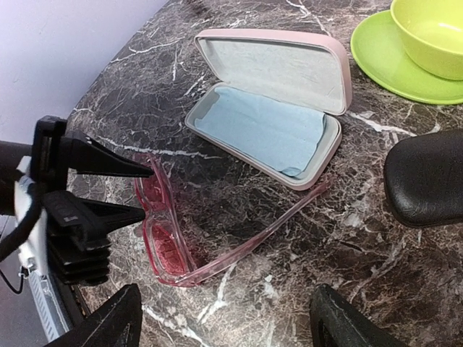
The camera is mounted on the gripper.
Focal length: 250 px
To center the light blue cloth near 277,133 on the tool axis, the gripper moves 4.7 cm right and 2.6 cm up.
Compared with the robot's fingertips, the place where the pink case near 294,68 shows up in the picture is higher.
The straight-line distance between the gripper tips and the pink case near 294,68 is 18.3 cm.
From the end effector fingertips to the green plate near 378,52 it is 26.0 cm.
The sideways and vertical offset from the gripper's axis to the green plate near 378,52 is 15.8 cm right and 11.4 cm up.
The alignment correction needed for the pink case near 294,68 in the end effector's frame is 5.9 cm right and 8.5 cm up.
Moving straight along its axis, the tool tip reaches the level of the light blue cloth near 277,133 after 15.3 cm.
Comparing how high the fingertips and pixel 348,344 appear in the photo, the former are higher.
